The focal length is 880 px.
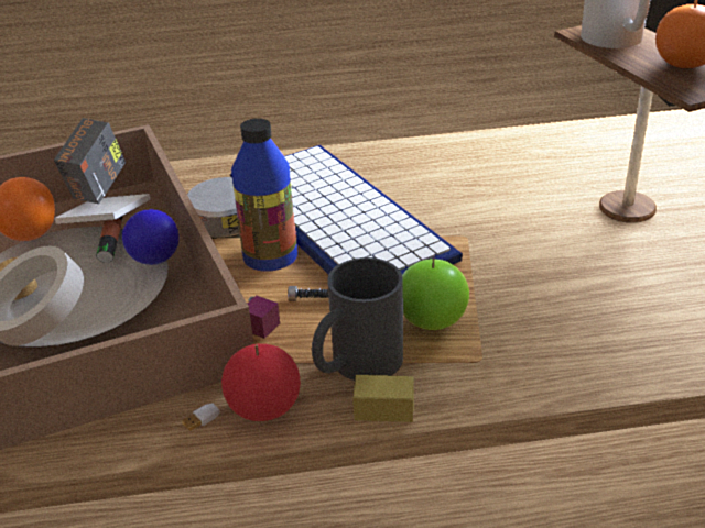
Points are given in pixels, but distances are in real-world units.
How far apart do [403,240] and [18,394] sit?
1.375ft

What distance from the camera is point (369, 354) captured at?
2.528ft

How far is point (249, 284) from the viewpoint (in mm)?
918

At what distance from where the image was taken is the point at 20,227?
3.026ft

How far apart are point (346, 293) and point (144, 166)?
40.8 cm

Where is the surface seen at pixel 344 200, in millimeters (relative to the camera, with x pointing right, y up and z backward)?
(-10, 73, -1015)

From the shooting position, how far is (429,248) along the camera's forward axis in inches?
36.77

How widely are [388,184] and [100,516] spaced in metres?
0.806

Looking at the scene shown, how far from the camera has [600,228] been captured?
98.0 centimetres

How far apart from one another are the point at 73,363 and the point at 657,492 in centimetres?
109.5

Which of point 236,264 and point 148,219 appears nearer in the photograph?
point 148,219

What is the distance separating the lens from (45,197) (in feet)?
3.067

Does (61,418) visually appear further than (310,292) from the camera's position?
No

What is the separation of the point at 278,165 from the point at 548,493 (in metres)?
0.871

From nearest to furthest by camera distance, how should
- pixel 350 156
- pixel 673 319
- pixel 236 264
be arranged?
1. pixel 673 319
2. pixel 236 264
3. pixel 350 156

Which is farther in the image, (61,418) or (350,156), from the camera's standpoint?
(350,156)

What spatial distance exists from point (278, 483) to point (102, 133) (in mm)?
787

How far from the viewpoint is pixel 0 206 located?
91.7 cm

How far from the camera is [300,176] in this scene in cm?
107.1

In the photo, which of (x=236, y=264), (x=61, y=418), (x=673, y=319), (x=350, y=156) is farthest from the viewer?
(x=350, y=156)

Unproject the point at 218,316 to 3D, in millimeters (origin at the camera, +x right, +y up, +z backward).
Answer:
(-115, -45, -758)

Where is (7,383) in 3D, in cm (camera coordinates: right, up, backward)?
(-27.8, -9.6, -70.9)

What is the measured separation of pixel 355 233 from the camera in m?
0.958
